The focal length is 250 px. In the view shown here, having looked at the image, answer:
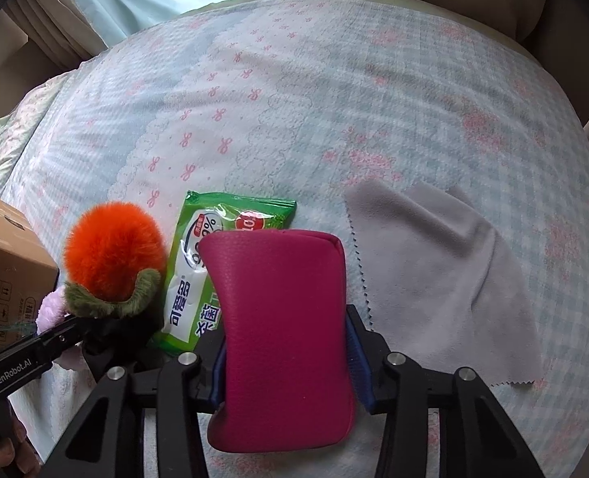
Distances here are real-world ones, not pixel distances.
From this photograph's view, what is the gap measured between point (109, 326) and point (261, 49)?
30.1cm

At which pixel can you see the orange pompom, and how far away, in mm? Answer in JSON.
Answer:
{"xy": [112, 251], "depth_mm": 109}

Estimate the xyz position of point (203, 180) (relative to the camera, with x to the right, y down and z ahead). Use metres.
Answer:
(-0.069, -0.045, 0.177)

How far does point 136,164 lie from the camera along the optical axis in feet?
0.676

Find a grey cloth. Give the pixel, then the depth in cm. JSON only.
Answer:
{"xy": [443, 271], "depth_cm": 12.1}

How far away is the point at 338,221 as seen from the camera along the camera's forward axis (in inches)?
5.67

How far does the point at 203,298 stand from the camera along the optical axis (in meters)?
0.131

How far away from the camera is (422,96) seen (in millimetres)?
163

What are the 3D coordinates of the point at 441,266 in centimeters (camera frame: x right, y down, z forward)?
(8.3, 1.5, 12.2)

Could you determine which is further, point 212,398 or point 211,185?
point 211,185

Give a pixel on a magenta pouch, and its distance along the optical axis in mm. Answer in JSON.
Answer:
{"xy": [280, 315], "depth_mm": 89}

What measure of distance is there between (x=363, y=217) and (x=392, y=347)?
0.246ft

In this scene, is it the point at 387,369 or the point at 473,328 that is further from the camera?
the point at 473,328

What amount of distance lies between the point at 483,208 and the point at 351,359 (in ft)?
0.418

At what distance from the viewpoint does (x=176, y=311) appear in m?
0.129

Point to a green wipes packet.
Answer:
(204,271)

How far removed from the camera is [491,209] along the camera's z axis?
12.5 cm

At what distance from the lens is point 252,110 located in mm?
191

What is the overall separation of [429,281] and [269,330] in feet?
0.299

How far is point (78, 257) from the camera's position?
0.336 ft

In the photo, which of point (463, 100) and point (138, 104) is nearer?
point (463, 100)
